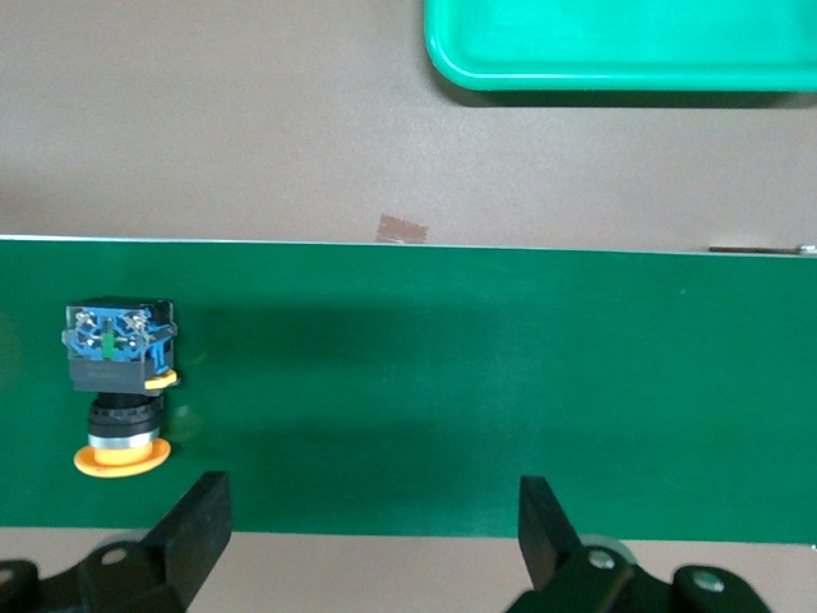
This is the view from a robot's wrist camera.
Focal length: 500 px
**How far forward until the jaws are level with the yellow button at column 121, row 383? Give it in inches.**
2.4

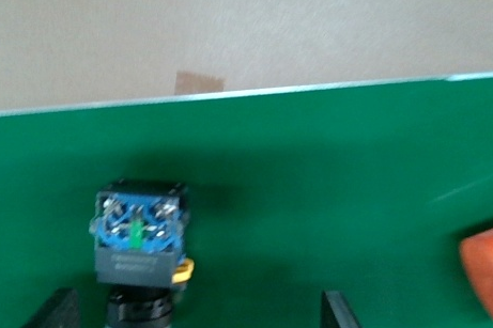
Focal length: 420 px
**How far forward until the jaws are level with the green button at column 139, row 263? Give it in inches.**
0.4

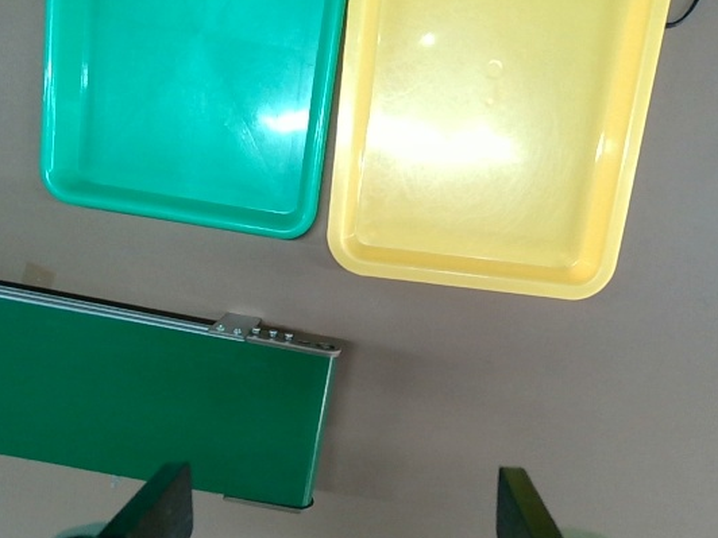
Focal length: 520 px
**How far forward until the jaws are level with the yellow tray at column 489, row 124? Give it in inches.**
13.1

